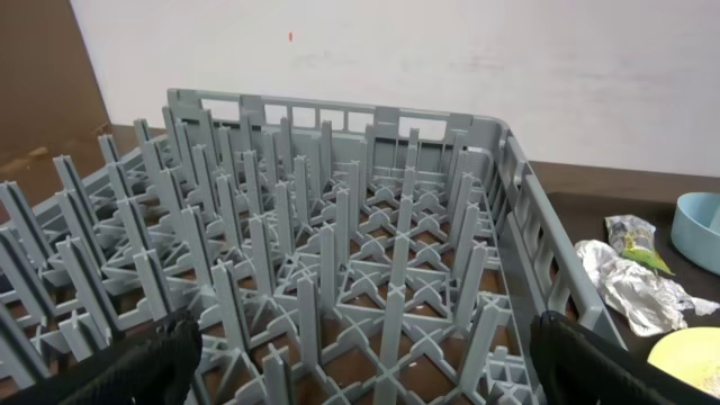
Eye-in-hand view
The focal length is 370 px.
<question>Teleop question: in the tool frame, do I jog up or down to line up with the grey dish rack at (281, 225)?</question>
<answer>down</answer>
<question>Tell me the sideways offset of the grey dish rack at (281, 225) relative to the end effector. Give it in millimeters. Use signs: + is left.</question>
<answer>74</answer>
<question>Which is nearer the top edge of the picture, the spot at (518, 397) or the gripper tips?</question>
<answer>the gripper tips</answer>
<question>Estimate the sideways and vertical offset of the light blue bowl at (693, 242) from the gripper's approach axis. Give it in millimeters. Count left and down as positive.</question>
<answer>-344, 130</answer>
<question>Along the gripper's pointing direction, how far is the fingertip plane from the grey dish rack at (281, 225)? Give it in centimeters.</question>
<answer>22.2</answer>
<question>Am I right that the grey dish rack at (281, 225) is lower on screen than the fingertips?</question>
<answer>no</answer>
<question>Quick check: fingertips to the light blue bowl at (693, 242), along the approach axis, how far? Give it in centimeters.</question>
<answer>25.0</answer>
